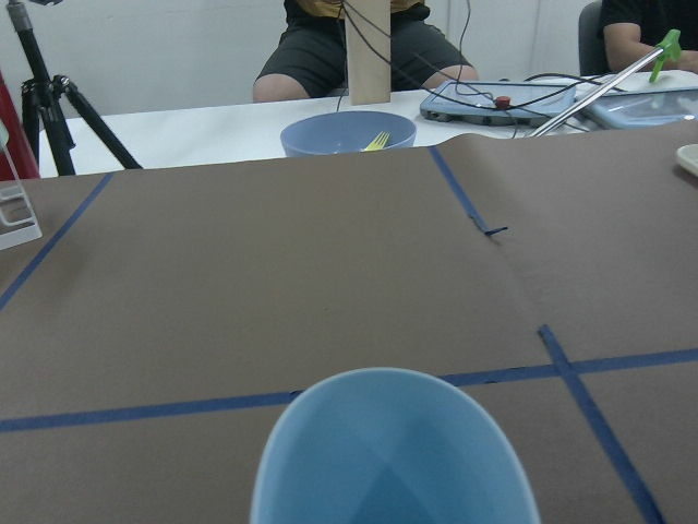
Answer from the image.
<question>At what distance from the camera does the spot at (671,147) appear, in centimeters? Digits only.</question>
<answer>59.1</answer>
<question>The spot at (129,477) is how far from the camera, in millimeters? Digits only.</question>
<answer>263</answer>
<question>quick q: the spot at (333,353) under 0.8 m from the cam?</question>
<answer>Yes</answer>
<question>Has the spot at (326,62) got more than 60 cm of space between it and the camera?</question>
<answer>Yes</answer>
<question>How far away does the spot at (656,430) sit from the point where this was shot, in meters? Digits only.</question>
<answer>0.267</answer>
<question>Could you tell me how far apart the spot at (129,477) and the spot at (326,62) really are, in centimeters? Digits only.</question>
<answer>128.5</answer>
